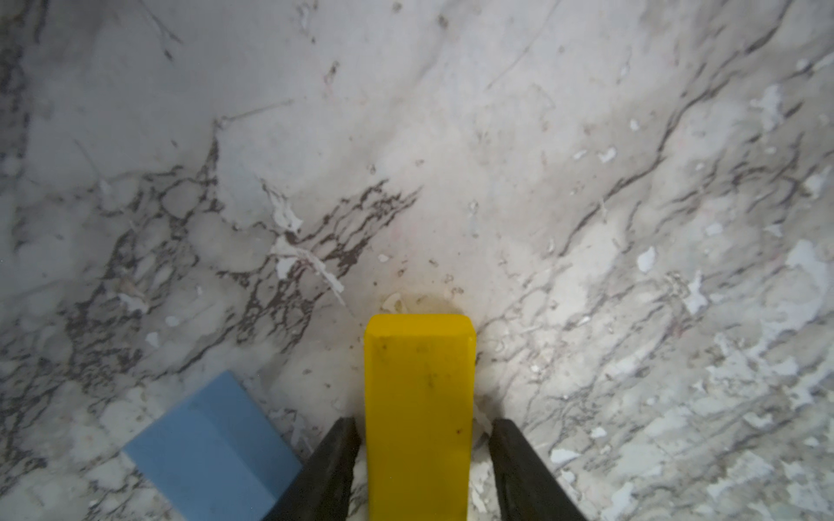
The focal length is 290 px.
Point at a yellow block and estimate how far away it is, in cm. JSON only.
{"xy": [418, 348], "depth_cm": 7.4}
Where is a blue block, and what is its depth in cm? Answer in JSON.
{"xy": [212, 454], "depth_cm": 8.2}
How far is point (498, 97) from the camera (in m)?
0.080
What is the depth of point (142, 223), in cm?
8.6
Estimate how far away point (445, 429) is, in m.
0.077
